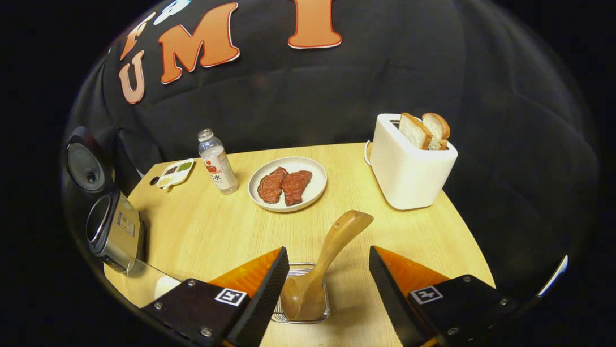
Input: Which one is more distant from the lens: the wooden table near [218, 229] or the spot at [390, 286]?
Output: The wooden table near [218, 229].
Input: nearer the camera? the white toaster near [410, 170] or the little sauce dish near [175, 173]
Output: The white toaster.
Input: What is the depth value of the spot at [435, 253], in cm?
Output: 24.2 centimetres.
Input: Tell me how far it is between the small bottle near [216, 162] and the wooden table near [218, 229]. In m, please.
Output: 0.177 metres.
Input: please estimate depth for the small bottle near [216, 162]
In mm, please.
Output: 398 millimetres.
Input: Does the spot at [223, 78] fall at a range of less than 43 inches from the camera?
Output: Yes.
